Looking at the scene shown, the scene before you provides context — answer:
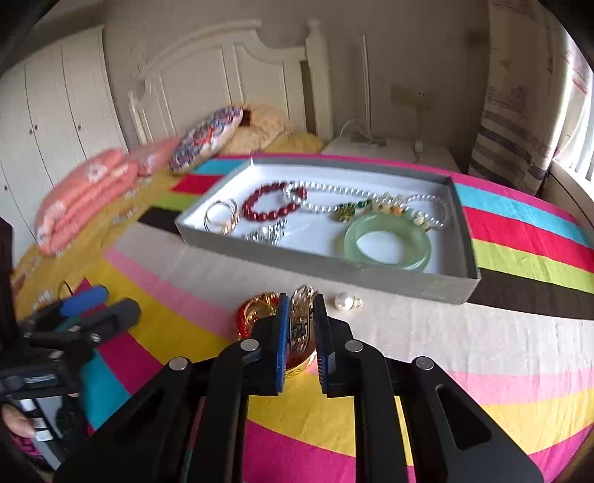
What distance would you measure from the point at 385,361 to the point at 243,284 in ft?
0.498

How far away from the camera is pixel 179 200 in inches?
13.41

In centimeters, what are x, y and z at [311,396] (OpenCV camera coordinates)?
(0.8, 9.4, 12.1)

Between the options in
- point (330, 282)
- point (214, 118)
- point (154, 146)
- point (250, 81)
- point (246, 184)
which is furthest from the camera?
point (154, 146)

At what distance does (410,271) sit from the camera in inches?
5.68

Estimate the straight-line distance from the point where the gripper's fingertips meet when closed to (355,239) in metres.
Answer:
0.087

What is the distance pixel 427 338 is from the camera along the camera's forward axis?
13.6 centimetres

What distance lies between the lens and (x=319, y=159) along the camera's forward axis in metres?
0.298

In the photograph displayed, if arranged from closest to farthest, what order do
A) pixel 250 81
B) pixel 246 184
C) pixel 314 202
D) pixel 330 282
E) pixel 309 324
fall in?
pixel 309 324
pixel 330 282
pixel 314 202
pixel 246 184
pixel 250 81

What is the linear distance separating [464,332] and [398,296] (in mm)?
63

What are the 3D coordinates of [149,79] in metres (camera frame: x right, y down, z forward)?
(-1.013, -1.132, 0.992)

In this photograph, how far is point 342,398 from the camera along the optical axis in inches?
4.62

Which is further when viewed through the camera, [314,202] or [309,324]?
[314,202]

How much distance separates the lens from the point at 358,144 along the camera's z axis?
0.816 metres

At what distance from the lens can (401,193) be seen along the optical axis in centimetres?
26.5

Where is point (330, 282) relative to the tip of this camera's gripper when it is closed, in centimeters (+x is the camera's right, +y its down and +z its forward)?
(2.5, -0.7, 5.5)

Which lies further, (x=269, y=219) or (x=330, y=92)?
(x=330, y=92)

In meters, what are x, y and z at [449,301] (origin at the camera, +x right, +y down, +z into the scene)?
(0.119, 0.044, 0.149)

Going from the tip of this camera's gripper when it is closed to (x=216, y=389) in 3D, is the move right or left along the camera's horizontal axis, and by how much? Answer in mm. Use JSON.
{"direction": "left", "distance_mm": 25}

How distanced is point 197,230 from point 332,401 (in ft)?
0.625

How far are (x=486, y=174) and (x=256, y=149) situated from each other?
832 mm

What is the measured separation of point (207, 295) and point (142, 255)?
137 mm

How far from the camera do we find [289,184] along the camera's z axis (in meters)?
0.276

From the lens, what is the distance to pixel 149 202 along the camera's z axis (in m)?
0.737

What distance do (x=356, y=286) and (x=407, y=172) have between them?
0.174 meters

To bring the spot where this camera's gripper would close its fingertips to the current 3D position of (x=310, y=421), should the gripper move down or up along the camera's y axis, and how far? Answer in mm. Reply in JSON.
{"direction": "down", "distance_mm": 69}

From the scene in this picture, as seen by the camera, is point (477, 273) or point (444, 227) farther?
point (444, 227)
